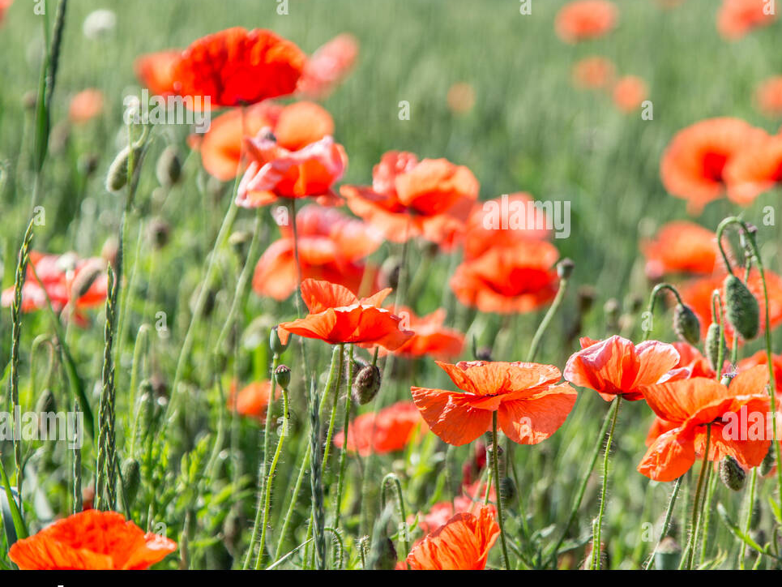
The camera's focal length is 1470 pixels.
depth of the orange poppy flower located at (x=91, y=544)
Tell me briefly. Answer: I'd say 625mm.
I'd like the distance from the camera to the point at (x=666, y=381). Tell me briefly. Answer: The depth is 687mm.
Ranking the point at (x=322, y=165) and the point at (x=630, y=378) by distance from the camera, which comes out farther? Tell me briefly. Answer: The more distant is the point at (x=322, y=165).
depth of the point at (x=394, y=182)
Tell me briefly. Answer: Roughly 906mm from the viewpoint.
